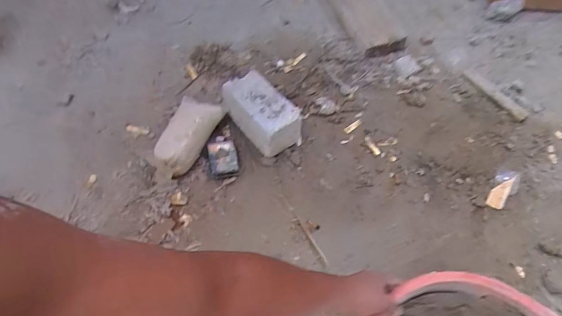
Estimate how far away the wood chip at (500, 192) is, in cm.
88.3
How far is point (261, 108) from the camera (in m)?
0.850
